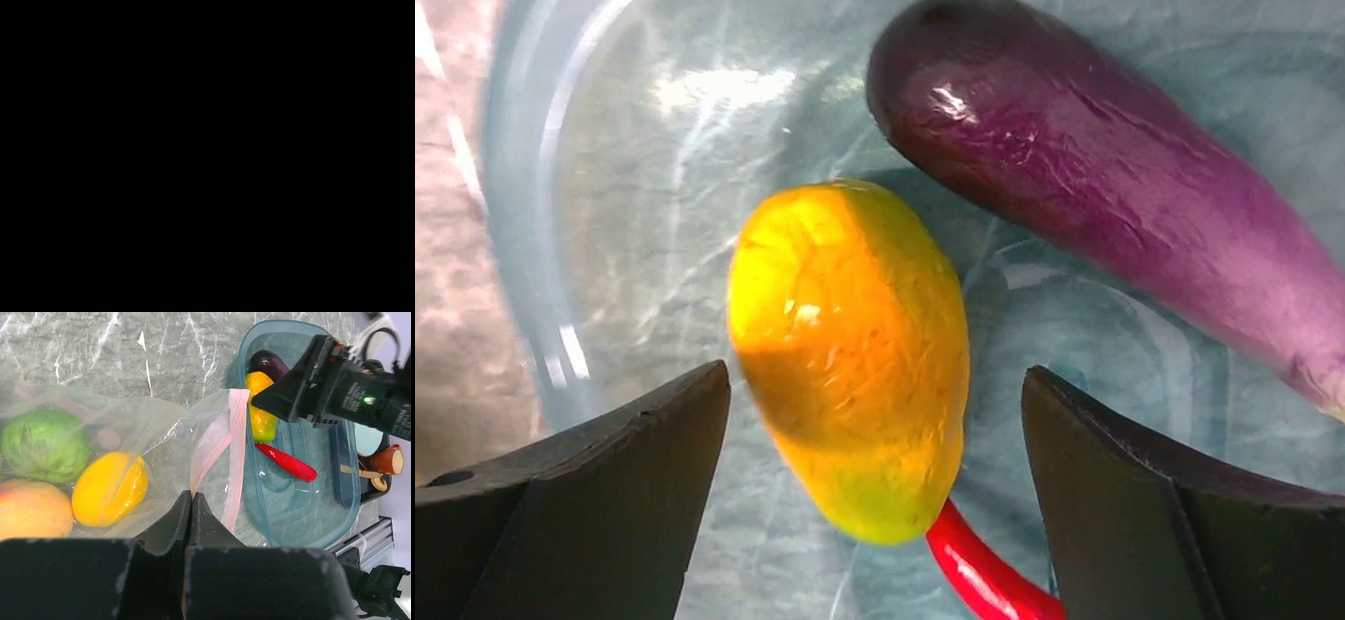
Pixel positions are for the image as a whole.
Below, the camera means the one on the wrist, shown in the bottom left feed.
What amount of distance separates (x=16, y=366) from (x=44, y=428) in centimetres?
9.7

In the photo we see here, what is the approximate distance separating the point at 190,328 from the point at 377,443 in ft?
1.79

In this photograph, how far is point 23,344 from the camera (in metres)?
0.27

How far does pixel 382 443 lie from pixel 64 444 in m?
0.72

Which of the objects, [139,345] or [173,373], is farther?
[173,373]

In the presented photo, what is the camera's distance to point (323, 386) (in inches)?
11.23

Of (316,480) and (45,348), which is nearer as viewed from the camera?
(45,348)

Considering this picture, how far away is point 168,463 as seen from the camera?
0.35 m

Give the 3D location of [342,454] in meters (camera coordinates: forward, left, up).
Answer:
(0.509, -0.282, 0.028)

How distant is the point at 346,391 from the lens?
11.03 inches

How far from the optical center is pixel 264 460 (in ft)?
1.49

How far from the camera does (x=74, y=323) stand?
29.4 cm

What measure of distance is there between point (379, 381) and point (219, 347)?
9.27 inches

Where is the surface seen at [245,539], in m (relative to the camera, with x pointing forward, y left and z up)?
(0.432, -0.071, -0.124)

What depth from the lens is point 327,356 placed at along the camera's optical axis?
27.4cm

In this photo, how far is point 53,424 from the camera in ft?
0.78

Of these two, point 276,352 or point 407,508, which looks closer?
point 276,352
